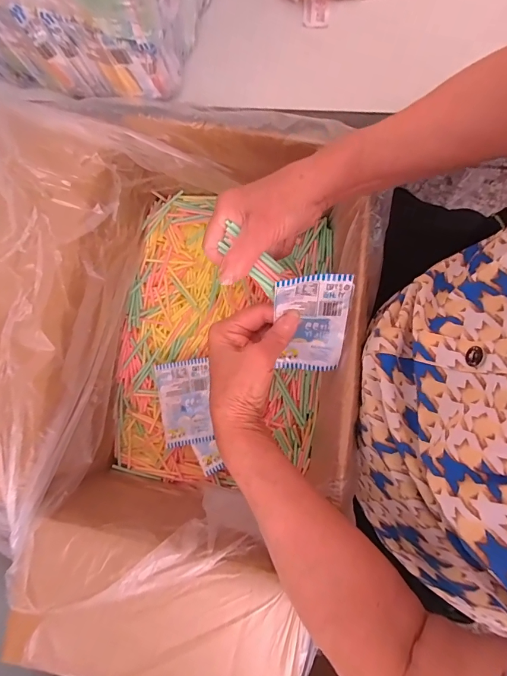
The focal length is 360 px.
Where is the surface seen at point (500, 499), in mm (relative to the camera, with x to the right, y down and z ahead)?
(130, 85, 187)

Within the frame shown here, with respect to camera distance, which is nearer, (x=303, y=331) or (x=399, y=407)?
(x=399, y=407)

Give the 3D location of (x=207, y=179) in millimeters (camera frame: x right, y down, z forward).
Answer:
(-55, -189, 424)

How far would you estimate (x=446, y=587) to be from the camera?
290 millimetres

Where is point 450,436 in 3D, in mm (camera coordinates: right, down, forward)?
(127, 64, 230)

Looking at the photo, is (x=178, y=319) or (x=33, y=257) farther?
(x=178, y=319)

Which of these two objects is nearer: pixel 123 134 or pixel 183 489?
pixel 123 134

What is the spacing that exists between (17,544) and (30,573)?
2.5 centimetres

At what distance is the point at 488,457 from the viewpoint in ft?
0.65

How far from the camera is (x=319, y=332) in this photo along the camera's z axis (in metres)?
0.33

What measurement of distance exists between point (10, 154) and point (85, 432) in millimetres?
248

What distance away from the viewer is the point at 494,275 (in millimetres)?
244

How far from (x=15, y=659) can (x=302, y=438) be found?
0.33 metres

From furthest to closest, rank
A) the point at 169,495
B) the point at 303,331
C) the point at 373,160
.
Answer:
1. the point at 169,495
2. the point at 303,331
3. the point at 373,160

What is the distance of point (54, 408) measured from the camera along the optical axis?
304 mm

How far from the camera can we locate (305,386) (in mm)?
452

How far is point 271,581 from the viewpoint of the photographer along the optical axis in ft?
0.94

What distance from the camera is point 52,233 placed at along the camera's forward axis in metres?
0.31

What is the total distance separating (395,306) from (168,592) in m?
0.30

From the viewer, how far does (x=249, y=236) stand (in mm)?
287

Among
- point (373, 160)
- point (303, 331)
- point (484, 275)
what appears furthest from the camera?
point (303, 331)

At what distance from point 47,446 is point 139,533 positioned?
10.8 centimetres

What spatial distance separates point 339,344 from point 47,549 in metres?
0.30
